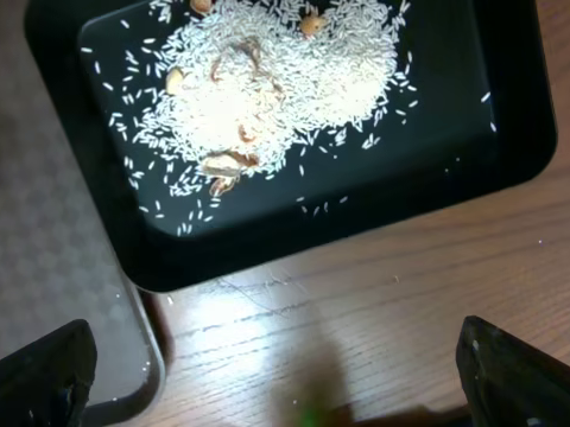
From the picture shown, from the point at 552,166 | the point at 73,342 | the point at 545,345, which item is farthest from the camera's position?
the point at 545,345

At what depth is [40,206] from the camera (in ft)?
0.851

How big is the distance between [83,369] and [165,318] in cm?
20.3

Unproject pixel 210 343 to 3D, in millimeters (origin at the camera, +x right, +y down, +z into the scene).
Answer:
(-57, 99, 291)

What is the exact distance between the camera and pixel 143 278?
24.2 cm

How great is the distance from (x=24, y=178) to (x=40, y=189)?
0.013m

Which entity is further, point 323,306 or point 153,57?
point 323,306

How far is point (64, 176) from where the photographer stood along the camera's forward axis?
256 millimetres

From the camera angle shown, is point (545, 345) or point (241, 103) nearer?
point (241, 103)

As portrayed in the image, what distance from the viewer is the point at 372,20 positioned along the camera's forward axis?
0.244m

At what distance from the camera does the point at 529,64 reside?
23.0 centimetres

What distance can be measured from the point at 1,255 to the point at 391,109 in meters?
0.291

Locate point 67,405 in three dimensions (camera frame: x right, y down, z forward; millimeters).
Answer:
(-49, 43, 84)

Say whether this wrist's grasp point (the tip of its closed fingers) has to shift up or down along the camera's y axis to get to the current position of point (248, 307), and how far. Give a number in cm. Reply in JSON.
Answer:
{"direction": "down", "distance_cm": 3.6}

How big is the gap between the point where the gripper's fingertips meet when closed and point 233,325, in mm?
203

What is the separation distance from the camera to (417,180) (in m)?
0.269

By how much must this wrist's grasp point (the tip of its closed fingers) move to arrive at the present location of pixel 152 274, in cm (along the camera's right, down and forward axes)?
(-8.3, 0.6, 15.6)

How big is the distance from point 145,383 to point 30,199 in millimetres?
160

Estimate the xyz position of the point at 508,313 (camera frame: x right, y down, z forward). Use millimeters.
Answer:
(170, 76, 298)

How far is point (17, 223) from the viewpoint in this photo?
0.857 feet

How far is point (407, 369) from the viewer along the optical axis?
30.5 cm

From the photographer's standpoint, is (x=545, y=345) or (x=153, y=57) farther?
(x=545, y=345)

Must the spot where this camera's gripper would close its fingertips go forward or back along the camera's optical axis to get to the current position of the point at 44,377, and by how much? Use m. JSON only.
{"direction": "back", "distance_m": 0.019}

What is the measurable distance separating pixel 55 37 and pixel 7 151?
86mm

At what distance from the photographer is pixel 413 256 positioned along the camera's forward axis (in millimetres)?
284

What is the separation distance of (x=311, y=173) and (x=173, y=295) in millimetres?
135

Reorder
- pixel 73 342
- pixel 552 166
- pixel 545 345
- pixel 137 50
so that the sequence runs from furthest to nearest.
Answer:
pixel 545 345 → pixel 552 166 → pixel 137 50 → pixel 73 342
